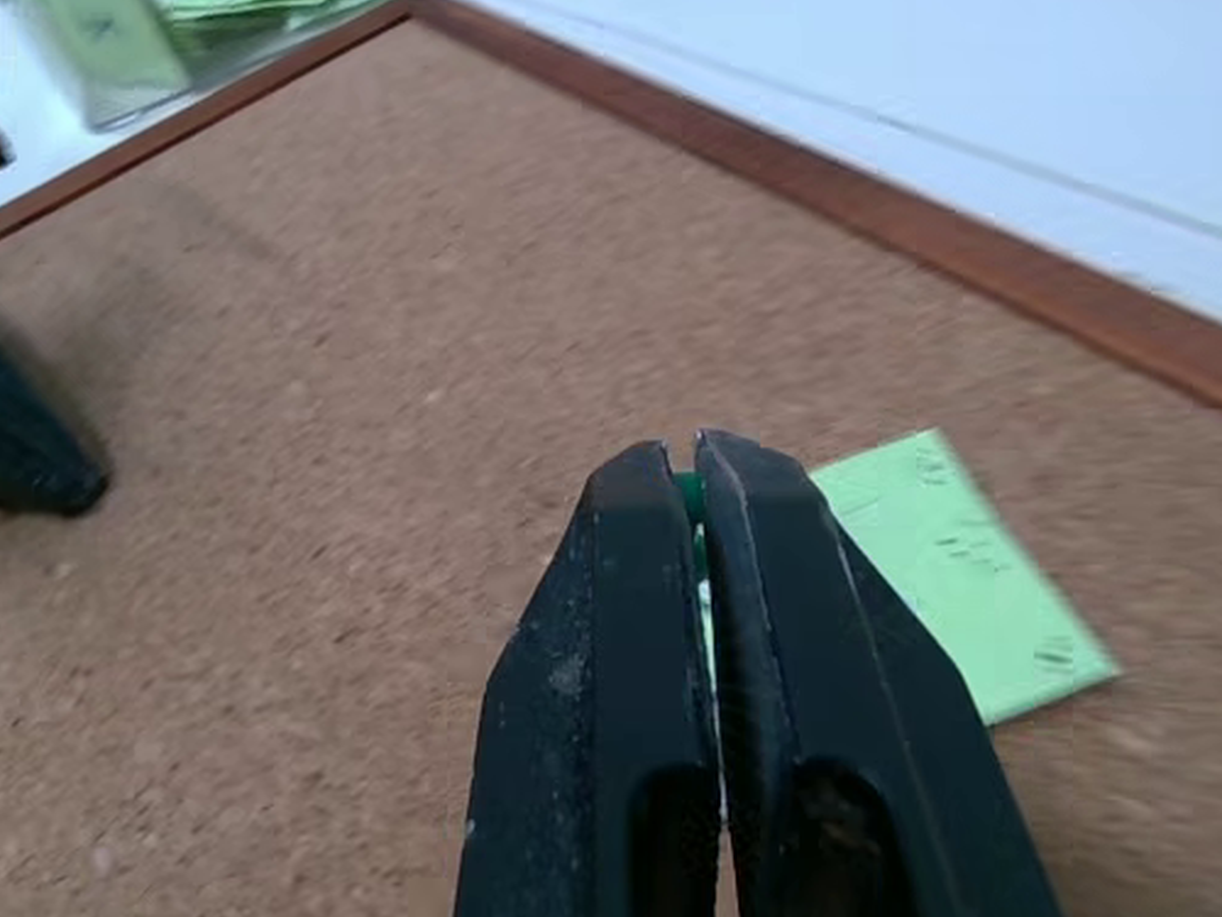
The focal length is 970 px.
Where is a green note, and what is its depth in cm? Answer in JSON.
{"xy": [905, 497], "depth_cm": 16.8}
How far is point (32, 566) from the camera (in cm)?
20.2
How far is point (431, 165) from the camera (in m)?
0.280
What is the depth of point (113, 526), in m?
0.205
